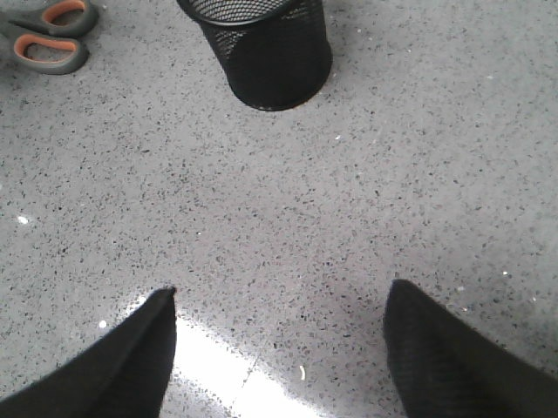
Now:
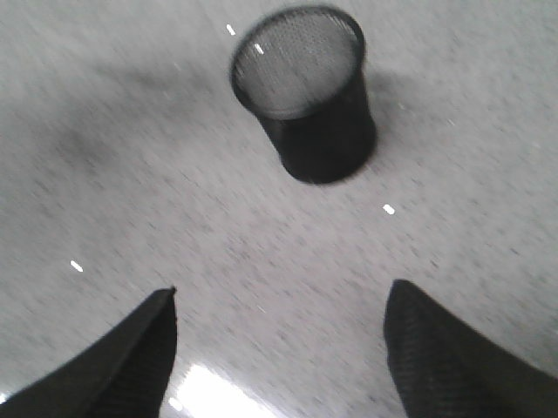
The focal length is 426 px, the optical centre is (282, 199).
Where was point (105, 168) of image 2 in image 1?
[33, 83]
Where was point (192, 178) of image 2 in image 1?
[131, 97]
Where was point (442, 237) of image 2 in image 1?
[388, 167]
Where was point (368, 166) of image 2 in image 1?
[320, 92]
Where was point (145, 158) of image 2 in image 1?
[79, 74]
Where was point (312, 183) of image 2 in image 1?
[260, 107]
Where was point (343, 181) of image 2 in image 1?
[293, 107]
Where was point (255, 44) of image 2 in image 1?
out of view
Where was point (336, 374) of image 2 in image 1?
[273, 299]
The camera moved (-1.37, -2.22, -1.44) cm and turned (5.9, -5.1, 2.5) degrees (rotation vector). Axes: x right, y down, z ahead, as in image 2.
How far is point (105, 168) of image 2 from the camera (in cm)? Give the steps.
Same point in image 1: (33, 83)
Lens distortion: small
Corrected for the turn = (33, 83) rotated by (-5.9, 5.1, -2.5) degrees = (82, 143)
Parallax in y = 143 − 168 = -25 px
Pixels from centre = 143 − 199 = -56 px
Depth = (focal length × move down − pixels from centre × move ahead) / parallax = (426 × (-2.22) − (-56) × (-1.44)) / (-25) = (-945.72 − 80.64) / (-25) = -1026.36 / (-25) = 41.1 cm
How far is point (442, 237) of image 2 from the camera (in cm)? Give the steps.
Same point in image 1: (388, 167)
Lens distortion: small
Corrected for the turn = (388, 167) rotated by (-5.9, 5.1, -2.5) degrees = (428, 205)
Parallax in y = 205 − 237 = -32 px
Pixels from centre = 205 − 199 = 6 px
Depth = (focal length × move down − pixels from centre × move ahead) / parallax = (426 × (-2.22) − 6 × (-1.44)) / (-32) = (-945.72 − (-8.64)) / (-32) = -937.08 / (-32) = 29.3 cm
